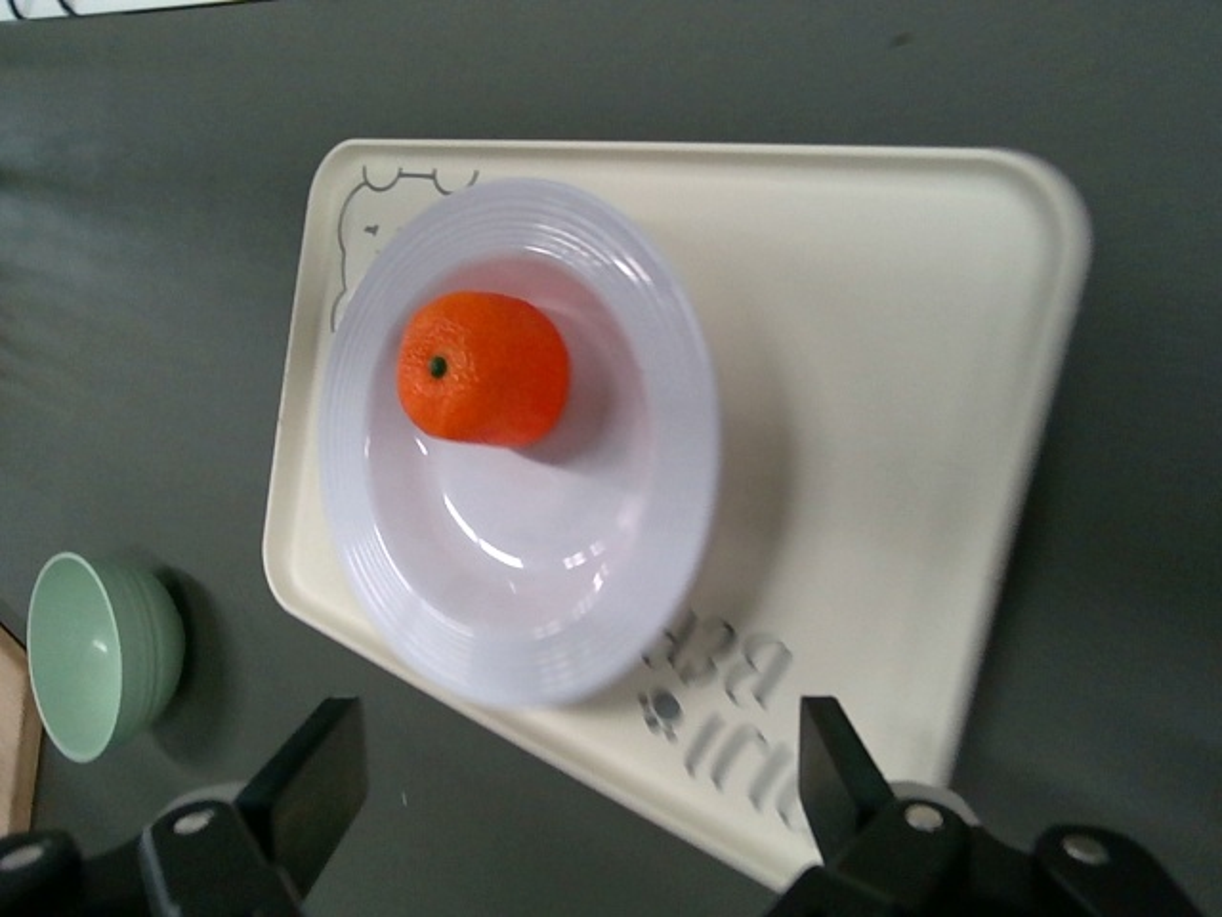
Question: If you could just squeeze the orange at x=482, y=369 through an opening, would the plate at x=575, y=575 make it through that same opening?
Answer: No.

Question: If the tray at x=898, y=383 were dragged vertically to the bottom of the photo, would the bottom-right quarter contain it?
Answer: Yes.

